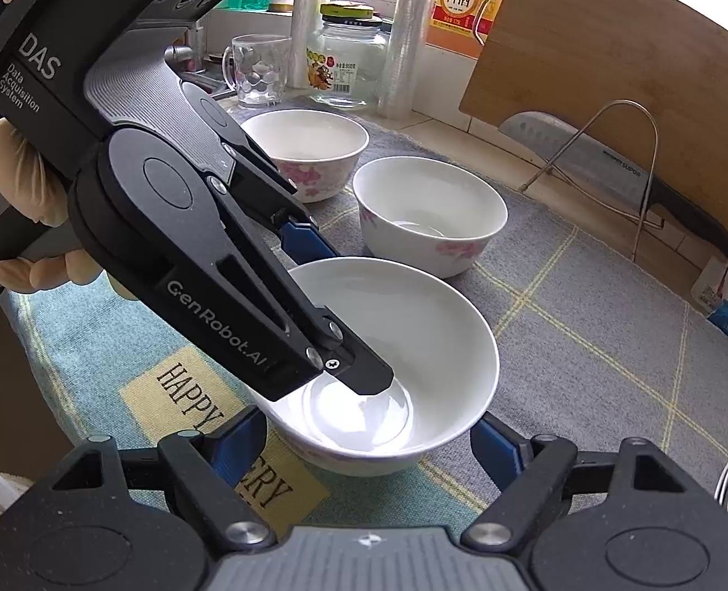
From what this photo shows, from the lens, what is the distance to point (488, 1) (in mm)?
410

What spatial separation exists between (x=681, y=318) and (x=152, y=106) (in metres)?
0.44

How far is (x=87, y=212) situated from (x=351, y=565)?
0.09m

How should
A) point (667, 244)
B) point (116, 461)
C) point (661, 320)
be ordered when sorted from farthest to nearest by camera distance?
point (667, 244)
point (661, 320)
point (116, 461)

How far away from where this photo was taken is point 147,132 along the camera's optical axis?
97 millimetres

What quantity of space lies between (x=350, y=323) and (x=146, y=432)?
4.76 inches

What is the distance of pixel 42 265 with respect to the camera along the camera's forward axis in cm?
12.8

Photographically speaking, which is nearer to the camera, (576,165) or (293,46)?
(576,165)

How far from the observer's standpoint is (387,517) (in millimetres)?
173

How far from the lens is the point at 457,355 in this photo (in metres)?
0.17

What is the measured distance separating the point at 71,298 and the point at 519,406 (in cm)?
30.2

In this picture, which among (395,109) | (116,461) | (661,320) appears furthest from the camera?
(395,109)

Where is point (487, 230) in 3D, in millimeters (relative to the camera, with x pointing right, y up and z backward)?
(88, 47, -284)

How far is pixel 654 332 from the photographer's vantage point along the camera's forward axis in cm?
29.2

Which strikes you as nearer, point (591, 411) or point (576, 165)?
point (591, 411)

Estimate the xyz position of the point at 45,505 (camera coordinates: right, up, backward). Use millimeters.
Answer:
(-57, -36, -49)

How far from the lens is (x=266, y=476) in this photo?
180mm

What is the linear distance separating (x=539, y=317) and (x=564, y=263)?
8.7cm

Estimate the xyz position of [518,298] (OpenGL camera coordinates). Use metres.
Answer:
(0.116, -0.001, -0.294)

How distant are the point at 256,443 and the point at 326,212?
246mm

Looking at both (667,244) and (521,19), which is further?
(667,244)

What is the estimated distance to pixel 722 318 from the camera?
30.8cm

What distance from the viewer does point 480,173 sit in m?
0.44
